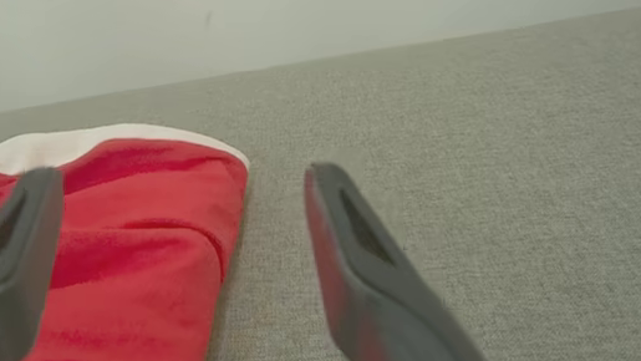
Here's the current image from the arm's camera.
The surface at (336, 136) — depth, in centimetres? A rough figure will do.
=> 35 centimetres
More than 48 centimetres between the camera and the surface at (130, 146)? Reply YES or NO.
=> NO
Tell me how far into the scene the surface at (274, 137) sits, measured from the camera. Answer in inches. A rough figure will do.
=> 14 inches
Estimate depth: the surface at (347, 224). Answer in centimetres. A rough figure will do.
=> 10 centimetres
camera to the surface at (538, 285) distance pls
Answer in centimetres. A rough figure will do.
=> 24 centimetres
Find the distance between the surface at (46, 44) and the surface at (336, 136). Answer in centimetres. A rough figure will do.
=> 43 centimetres
